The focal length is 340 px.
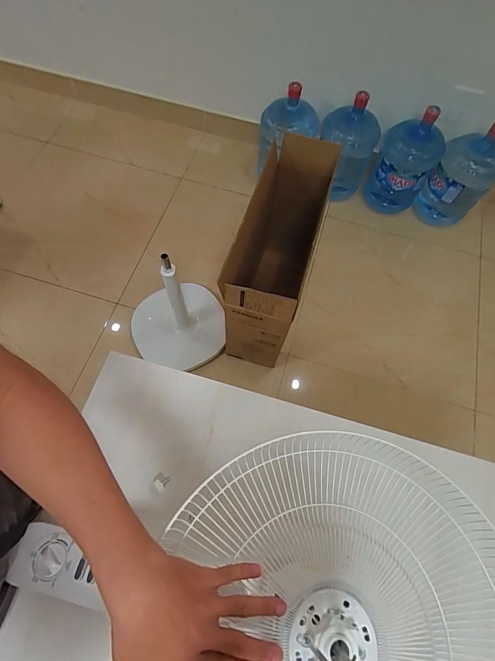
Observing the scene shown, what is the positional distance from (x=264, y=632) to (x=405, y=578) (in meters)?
0.18

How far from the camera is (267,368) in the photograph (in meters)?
1.43

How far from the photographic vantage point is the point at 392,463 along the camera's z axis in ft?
1.40

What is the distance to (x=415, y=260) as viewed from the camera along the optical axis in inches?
66.70

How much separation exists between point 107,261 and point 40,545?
1.31 meters

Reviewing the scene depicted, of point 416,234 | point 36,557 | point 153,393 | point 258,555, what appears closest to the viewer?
point 258,555

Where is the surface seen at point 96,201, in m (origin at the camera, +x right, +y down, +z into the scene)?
(-0.736, -0.627, 1.642)

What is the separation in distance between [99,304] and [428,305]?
5.074 ft

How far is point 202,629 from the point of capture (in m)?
0.32

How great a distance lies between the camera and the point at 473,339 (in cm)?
147.5

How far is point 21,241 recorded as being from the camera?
153.6cm

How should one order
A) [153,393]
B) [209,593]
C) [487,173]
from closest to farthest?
[209,593] → [153,393] → [487,173]

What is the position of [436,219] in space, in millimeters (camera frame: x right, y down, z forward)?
(937, -547, 1664)

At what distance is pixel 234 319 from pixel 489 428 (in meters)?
1.08

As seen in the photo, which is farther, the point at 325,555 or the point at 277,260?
the point at 277,260

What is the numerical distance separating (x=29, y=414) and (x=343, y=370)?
124.1 cm

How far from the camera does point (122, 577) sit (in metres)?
0.29

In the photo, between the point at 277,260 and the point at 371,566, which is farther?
the point at 277,260

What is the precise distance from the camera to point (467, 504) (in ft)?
1.33

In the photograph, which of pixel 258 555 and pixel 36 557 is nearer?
pixel 258 555

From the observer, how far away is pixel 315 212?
1.37m

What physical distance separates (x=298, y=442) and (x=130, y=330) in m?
1.18

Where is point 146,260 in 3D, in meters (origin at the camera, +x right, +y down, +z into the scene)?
(-0.465, -0.322, 1.542)
